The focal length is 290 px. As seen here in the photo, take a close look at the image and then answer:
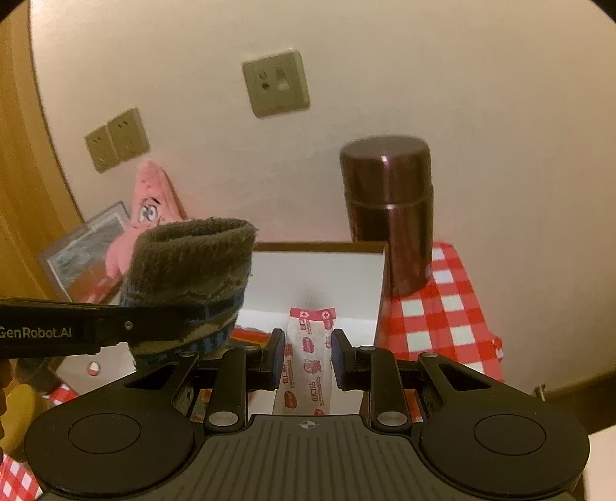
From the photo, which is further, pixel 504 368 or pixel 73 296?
pixel 504 368

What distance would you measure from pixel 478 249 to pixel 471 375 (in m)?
0.456

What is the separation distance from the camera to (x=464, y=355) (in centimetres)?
27.8

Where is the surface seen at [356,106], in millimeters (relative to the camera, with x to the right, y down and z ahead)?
(68, -223, 356)

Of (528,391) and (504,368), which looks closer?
(504,368)

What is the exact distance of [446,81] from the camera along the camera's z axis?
30.5cm

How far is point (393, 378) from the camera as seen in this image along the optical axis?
81mm

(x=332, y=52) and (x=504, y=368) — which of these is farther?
(x=504, y=368)

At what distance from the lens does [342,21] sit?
0.281m

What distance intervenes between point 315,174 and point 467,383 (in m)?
0.398

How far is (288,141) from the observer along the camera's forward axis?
403mm

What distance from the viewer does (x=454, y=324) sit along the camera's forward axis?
316 mm

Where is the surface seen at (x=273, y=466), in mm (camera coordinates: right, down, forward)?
(-7, 39, 47)

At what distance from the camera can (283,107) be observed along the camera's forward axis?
1.217 ft

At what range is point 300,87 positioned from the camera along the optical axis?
345mm

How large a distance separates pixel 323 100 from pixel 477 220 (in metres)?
0.314

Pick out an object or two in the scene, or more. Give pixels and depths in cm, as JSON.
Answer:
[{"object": "red-and-white checked cloth", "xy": [439, 308], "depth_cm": 34.2}, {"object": "dark brown flask", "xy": [389, 208], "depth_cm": 31.0}]

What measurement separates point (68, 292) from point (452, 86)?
0.753 meters
